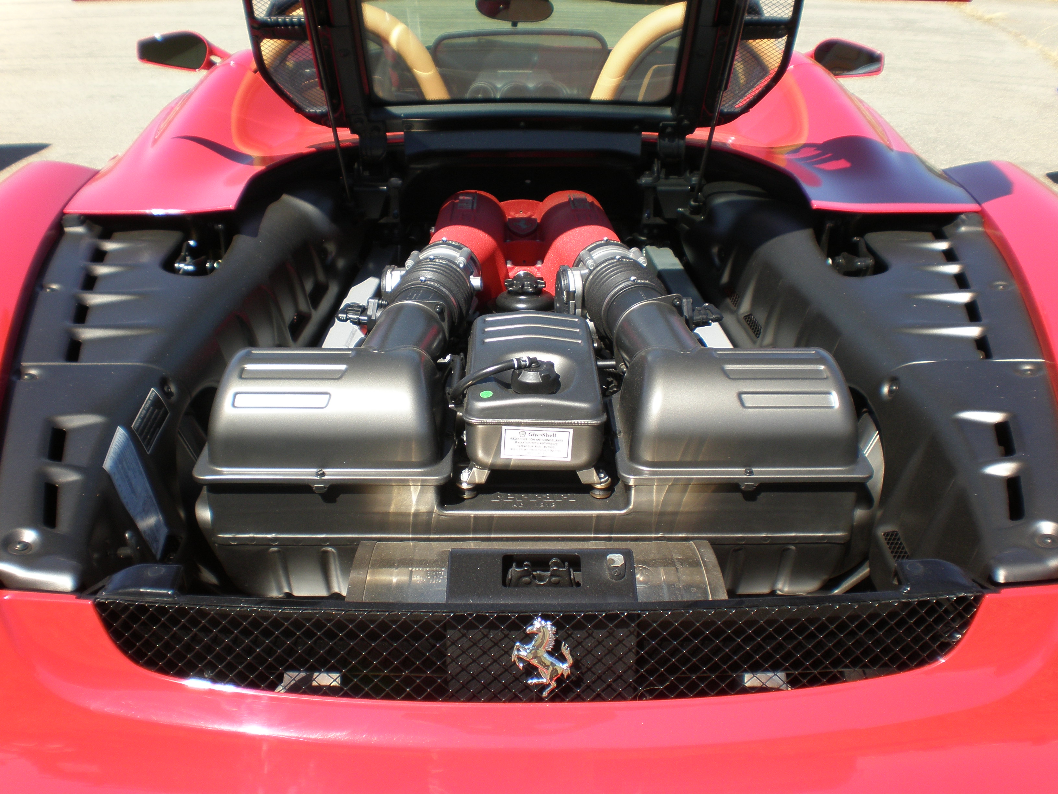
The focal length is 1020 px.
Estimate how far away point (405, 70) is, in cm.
207.9
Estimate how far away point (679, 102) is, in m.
2.081
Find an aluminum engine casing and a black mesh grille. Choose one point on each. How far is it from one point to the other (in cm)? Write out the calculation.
Aluminum engine casing: pixel (326, 420), depth ≈ 140.1 cm
Black mesh grille: pixel (489, 645), depth ≈ 131.9 cm
Gap in the image plane ≈ 36.7 cm
Depth gap = 140.1 - 131.9 = 8.2 cm
Distance = sqrt(gap in the image plane^2 + depth gap^2) = sqrt(36.7^2 + 8.2^2) = 37.6 cm
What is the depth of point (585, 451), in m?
1.426
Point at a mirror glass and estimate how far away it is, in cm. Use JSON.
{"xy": [175, 51], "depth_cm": 253.2}
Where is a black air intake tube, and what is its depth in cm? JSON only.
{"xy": [630, 303], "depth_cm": 173.8}
